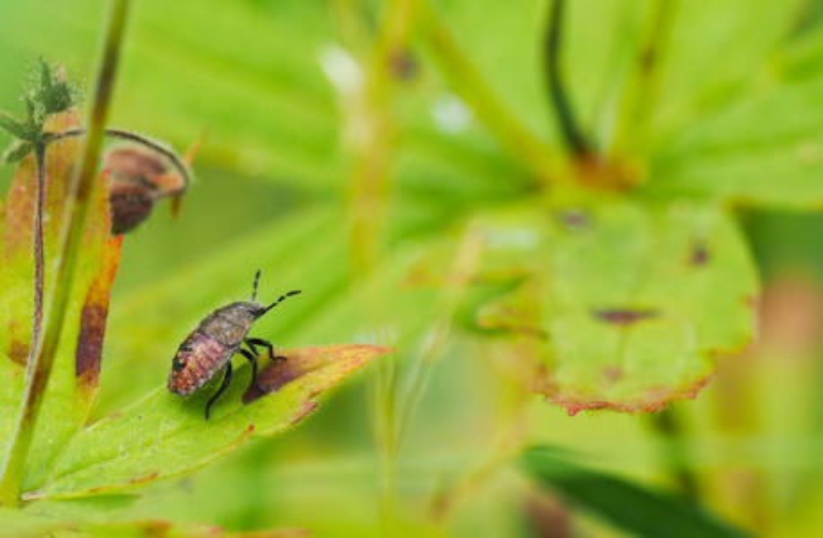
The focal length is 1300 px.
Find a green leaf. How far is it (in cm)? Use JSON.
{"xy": [185, 425], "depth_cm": 7.6}
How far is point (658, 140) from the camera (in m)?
0.14
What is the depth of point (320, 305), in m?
0.13
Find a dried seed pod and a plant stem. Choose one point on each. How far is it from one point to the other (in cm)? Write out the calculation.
Dried seed pod: at (138, 183), depth ≈ 9.2 cm
Plant stem: at (38, 251), depth ≈ 7.8 cm
Difference in the image plane ≈ 0.6 cm
Depth difference = 9.2 - 7.8 = 1.4 cm
Distance = √(difference in the image plane² + depth difference²) = √(0.6² + 1.4²) = 1.5 cm
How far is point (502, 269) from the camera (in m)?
0.12
